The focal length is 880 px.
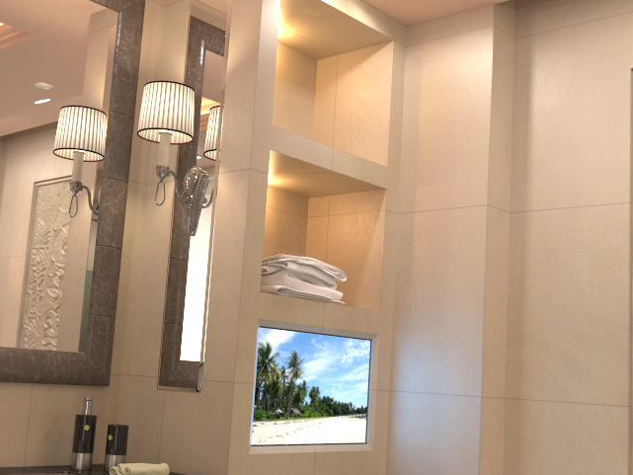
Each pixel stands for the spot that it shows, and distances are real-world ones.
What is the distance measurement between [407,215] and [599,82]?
2.60ft

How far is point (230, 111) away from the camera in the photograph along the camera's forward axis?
2748 millimetres

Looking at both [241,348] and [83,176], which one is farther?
[83,176]

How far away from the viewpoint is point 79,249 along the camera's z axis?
2729mm

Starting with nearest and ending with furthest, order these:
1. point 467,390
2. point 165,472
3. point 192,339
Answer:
point 165,472
point 192,339
point 467,390

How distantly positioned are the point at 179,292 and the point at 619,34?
1673mm

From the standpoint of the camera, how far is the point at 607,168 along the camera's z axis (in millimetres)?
2860

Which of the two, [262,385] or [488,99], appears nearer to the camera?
[262,385]

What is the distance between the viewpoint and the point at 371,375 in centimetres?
305

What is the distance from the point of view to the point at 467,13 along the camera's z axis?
315 centimetres

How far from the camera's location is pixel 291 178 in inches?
121

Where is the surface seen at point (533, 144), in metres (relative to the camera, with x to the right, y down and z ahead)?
(0.75, -0.32, 3.05)

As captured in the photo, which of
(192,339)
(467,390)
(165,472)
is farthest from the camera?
(467,390)

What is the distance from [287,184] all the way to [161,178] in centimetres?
62

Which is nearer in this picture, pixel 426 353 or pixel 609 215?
pixel 609 215

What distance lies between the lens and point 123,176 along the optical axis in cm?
285

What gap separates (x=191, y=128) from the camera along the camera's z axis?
8.84ft

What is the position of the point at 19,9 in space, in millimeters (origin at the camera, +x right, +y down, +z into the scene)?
(-890, -683, 2624)

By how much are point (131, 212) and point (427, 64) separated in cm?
120

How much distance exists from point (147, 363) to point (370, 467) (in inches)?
33.2

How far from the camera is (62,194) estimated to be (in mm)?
2696

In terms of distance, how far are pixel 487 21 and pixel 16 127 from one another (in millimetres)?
1626

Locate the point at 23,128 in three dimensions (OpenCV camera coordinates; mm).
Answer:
(-875, -324, 2608)
